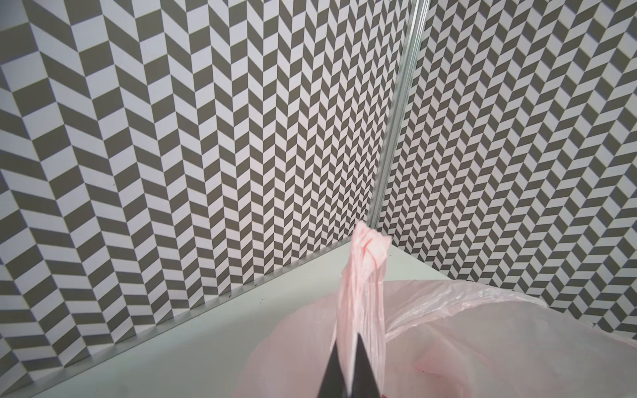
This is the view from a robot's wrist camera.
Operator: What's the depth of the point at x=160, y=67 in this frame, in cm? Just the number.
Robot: 25.6
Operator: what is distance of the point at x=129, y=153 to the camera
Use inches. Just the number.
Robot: 10.4
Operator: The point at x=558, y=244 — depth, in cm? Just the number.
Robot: 49.9
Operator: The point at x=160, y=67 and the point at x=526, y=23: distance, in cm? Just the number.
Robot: 64.2
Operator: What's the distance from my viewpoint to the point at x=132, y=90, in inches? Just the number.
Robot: 9.7
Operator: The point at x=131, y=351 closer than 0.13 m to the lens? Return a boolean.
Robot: False
